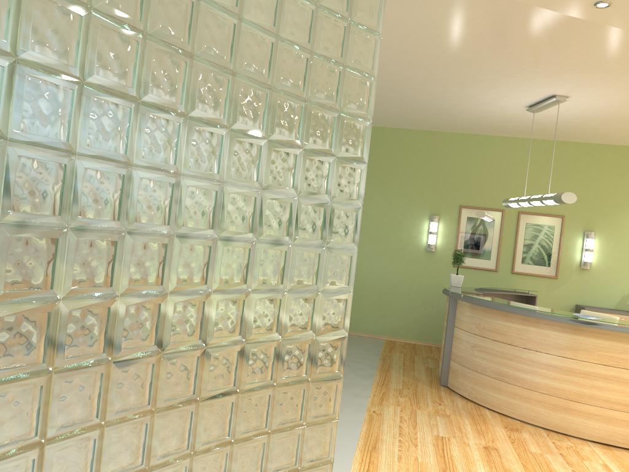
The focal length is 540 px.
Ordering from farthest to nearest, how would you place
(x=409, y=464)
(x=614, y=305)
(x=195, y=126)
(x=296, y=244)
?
(x=614, y=305) → (x=409, y=464) → (x=296, y=244) → (x=195, y=126)

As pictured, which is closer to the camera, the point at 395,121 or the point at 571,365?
the point at 571,365

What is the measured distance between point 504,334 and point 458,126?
12.7ft

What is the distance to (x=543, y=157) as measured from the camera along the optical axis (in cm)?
862

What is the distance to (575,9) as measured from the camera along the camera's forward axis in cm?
369

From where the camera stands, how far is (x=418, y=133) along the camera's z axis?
8959 millimetres

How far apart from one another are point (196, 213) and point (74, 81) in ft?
1.97

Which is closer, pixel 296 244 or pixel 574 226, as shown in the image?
pixel 296 244

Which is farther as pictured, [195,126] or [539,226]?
[539,226]

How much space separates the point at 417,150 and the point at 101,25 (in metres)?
7.83

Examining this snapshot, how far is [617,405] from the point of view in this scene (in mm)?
4976

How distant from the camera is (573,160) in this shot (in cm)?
854

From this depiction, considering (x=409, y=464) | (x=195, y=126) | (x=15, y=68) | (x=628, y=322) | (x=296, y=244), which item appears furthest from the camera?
(x=628, y=322)

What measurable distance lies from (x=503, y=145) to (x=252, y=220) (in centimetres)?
750

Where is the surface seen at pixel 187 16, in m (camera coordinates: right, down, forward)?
(-0.42, -0.72, 1.78)

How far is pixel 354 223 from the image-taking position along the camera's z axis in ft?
8.25

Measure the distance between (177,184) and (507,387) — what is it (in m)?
4.77

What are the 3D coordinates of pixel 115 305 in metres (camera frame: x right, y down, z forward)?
(-0.60, 0.21, 1.65)

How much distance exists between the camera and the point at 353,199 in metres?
2.49

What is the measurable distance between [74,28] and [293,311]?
1.35 metres

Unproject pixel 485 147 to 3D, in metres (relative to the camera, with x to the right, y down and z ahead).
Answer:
(2.75, -1.43, 8.77)

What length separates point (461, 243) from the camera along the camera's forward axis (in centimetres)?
882

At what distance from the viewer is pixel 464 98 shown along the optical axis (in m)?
6.75
